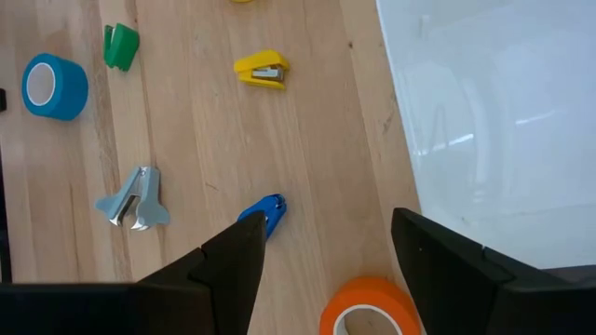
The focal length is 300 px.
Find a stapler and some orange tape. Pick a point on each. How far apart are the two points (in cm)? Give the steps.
Stapler: at (259, 69), depth: about 22.2 cm
Orange tape: at (369, 293), depth: about 18.1 cm
Offset across the image: about 16.5 cm
Depth offset = 22.2 - 18.1 = 4.1 cm
Distance = sqrt(offset across the image^2 + depth offset^2) = sqrt(16.5^2 + 4.1^2) = 17.0 cm
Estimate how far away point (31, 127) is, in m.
0.339
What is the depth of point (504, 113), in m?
0.177
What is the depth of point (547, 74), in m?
0.170
